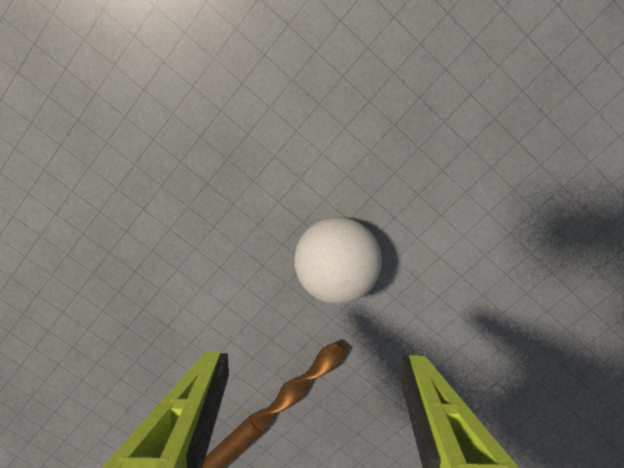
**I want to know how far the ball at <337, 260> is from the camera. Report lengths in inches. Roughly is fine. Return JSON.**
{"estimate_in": 8}

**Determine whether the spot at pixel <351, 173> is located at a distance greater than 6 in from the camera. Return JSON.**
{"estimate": true}

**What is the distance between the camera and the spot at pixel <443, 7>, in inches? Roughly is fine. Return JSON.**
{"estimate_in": 8}

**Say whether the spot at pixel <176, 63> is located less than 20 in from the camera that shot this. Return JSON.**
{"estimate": true}

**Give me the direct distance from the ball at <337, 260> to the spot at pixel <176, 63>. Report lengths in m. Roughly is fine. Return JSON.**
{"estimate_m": 0.11}

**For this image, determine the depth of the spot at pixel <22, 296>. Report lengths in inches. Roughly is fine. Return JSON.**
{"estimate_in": 10}

